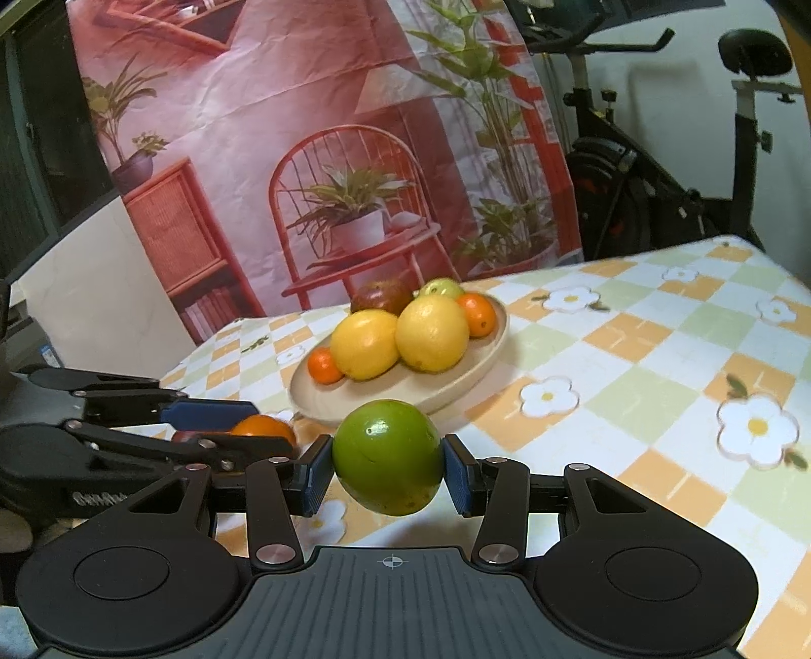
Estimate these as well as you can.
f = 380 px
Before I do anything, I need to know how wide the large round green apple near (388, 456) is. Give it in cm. 3.8
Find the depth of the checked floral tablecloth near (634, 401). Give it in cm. 19.1
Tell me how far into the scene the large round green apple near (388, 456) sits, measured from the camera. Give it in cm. 12.1
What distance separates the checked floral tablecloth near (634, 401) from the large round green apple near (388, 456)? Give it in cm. 16.4
